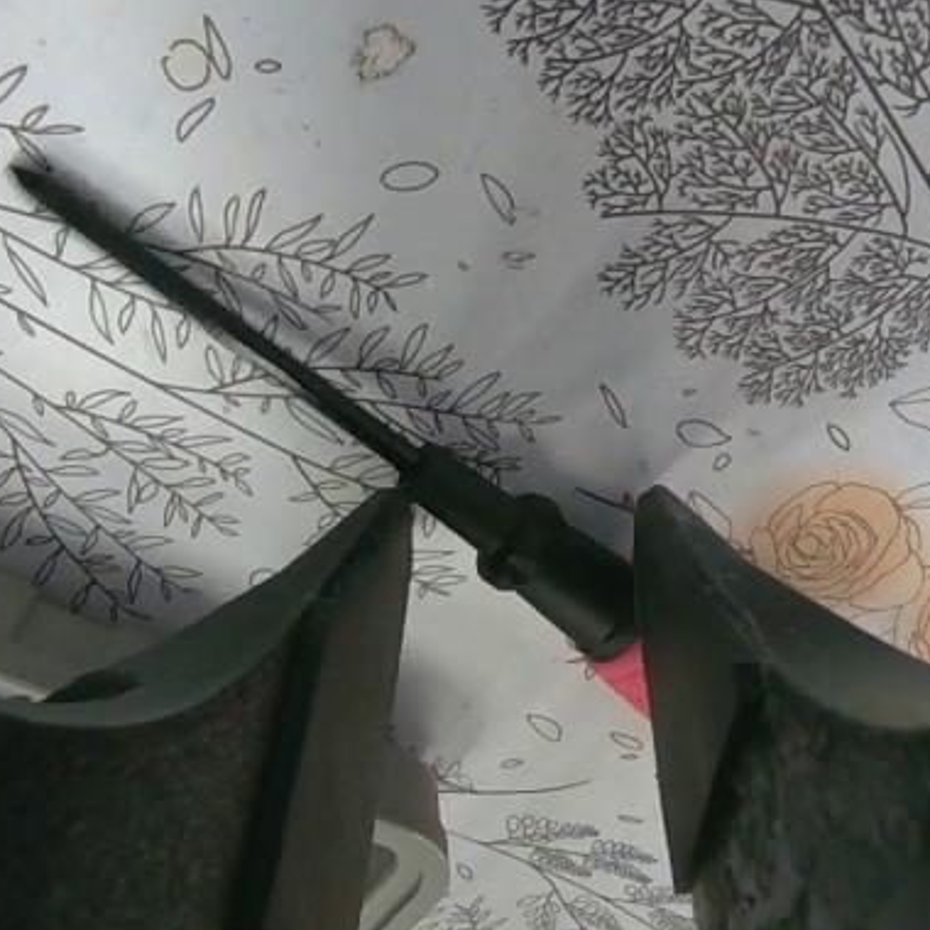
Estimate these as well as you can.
Q: how far in front of the tool tip is the thin black screwdriver shaft at (40, 184), along the approach
[centimetres] Leave out the unit.
A: 1.5
Q: how much left or right till im lined up with the thin black screwdriver shaft at (40, 184)
[centimetres] Leave out the unit. Count right as positive.
A: -6.1
